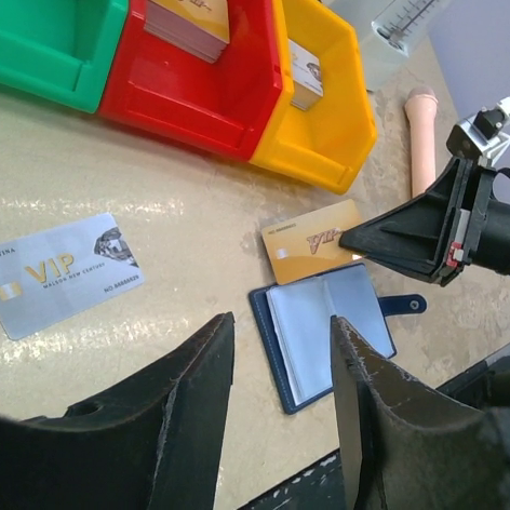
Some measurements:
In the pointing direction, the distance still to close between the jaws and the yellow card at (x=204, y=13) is 0.315 metres.
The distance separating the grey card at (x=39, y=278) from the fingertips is 0.174 metres.
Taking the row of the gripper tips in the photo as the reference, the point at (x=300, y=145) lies above it.
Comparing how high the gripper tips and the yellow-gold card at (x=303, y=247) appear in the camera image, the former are lower.
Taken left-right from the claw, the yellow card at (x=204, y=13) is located 0.075 metres to the left.
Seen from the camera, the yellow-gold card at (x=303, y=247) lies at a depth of 0.353 metres.
